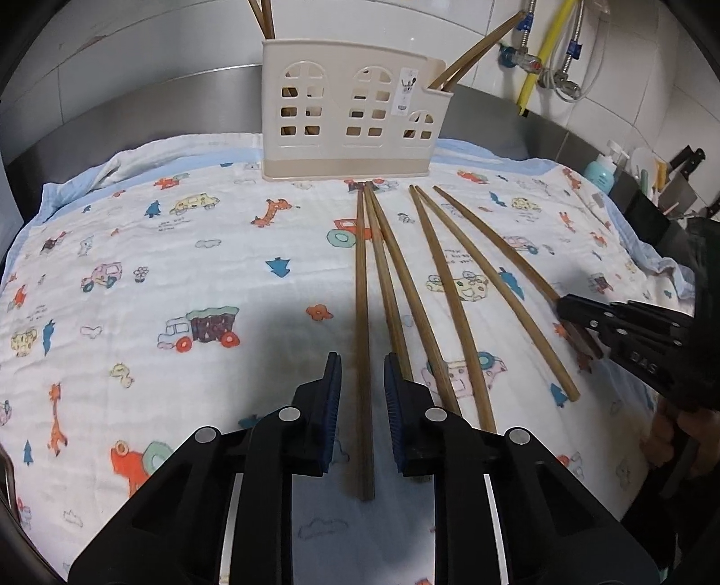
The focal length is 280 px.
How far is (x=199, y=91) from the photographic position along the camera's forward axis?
22.7 cm

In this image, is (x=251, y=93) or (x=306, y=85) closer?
(x=306, y=85)

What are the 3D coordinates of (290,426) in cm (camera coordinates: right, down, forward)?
(-2.1, 4.0, 7.3)

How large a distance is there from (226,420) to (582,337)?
0.26m

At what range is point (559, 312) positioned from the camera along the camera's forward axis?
0.603 ft

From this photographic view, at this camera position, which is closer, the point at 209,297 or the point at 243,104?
the point at 209,297

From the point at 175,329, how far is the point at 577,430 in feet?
0.86

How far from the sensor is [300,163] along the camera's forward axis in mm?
245

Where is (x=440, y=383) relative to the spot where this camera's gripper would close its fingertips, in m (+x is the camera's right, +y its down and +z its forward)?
(0.042, 0.015, 0.010)

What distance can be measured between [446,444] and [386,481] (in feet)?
0.20

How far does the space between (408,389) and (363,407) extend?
0.04 meters

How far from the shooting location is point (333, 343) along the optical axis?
150mm

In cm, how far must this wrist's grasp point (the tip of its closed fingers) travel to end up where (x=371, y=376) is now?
1.4

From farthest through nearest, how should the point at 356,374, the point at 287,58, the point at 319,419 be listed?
the point at 287,58 > the point at 356,374 > the point at 319,419

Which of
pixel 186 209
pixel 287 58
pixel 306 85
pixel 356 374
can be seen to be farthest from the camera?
pixel 186 209

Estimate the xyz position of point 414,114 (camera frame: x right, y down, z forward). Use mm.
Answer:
(51, -177, 235)

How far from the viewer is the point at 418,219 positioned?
237 mm

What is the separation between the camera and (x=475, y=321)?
0.564ft

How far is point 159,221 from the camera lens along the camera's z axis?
19.2 centimetres

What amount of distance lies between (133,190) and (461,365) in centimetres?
36.5

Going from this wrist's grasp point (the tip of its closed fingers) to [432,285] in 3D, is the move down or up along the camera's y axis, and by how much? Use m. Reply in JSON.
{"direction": "up", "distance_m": 0.039}

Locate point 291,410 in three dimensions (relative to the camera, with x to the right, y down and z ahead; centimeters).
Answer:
(-2.2, 3.7, 7.9)

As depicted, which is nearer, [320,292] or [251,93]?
[320,292]

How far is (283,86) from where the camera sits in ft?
0.59

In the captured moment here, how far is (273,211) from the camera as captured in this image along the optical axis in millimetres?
218

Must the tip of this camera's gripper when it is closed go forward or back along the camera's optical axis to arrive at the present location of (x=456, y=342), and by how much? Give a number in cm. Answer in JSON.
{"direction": "forward", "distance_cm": 3.0}

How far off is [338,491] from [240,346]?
0.09 m
